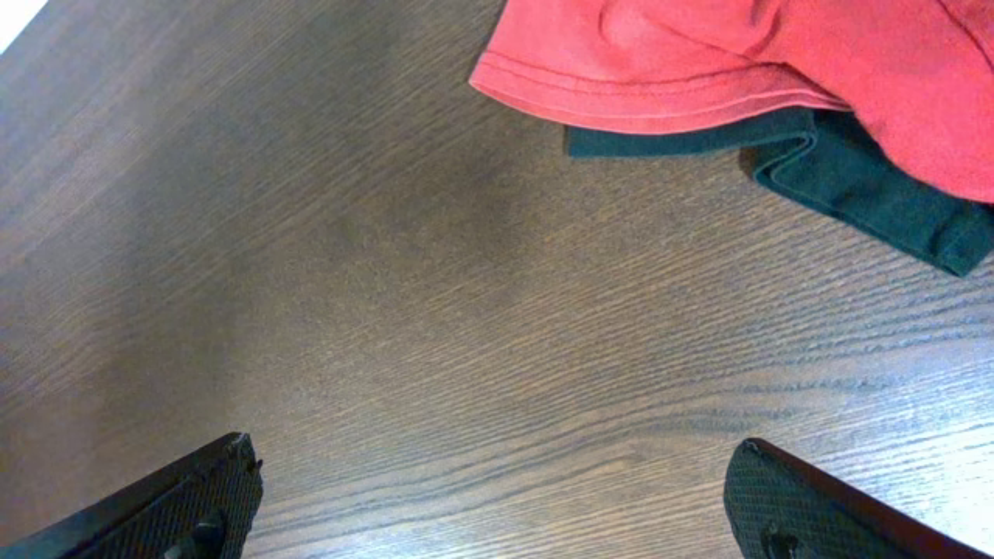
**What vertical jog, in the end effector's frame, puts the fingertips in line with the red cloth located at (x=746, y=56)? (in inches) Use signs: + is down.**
-2.7

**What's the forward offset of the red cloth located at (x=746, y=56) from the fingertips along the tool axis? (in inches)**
5.4

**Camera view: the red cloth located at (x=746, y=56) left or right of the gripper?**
right

